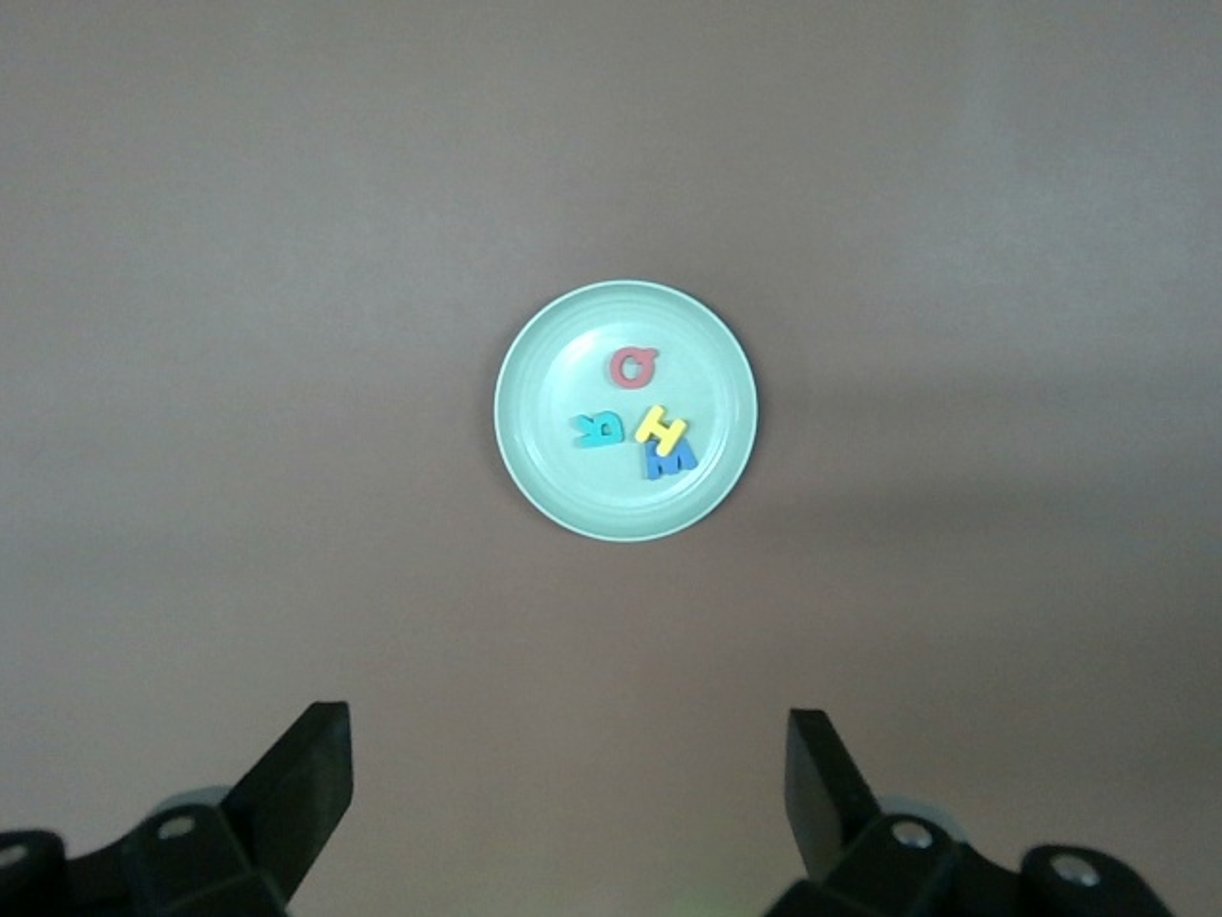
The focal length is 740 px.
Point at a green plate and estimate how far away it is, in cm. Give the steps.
Position in the image: (583, 381)
Edges: (495, 411), (757, 411)
Size in pixels = 757 - 495 = 262 px
Actual size ≈ 19.8 cm
Depth = focal length · actual size / size in pixels = 740 · 19.8 / 262 = 55.9 cm
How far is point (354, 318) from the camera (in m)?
0.579
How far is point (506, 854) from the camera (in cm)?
66.5
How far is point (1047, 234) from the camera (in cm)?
55.1
